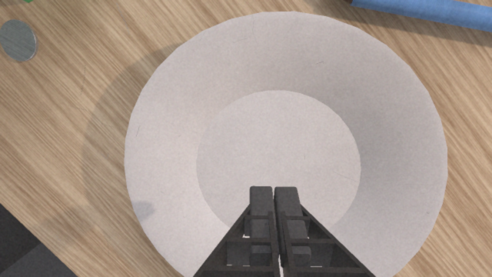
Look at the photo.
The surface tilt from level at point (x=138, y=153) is 21 degrees.
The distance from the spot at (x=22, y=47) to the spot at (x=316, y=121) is 155 millimetres.
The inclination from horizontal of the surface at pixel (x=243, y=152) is 0 degrees.
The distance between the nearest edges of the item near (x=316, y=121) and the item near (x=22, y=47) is 66 millimetres.
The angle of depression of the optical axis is 73 degrees.
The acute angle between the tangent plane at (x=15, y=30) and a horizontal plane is 0 degrees.
